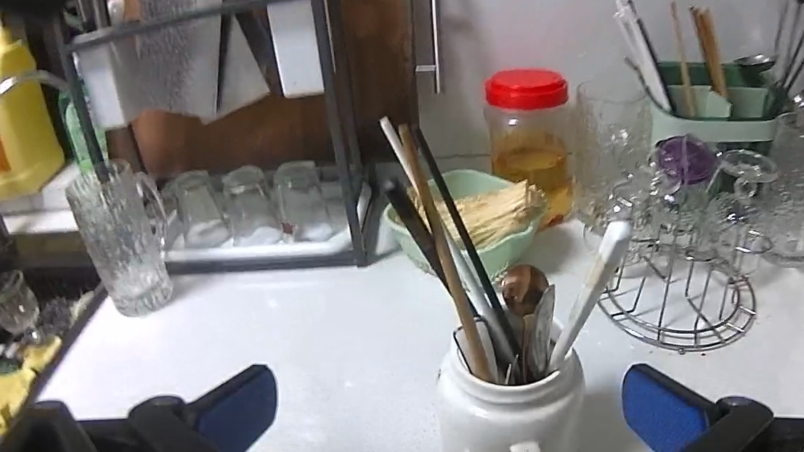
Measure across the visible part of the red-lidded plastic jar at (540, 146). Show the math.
Real size ≈ 8.6 cm
Edge pixels: (490, 148), (569, 145)
Apparent size = sqrt((569 - 490)^2 + (148 - 145)^2) = 79 px
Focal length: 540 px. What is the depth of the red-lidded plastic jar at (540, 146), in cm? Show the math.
Depth = focal length * real size / apparent size = 540 * 8.6 / 79 = 58.8 cm
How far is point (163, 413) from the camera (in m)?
0.08
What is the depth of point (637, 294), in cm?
49.9
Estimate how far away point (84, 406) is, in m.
0.41
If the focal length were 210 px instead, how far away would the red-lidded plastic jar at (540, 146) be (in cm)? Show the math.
Depth = focal length * real size / apparent size = 210 * 8.6 / 79 = 22.9 cm
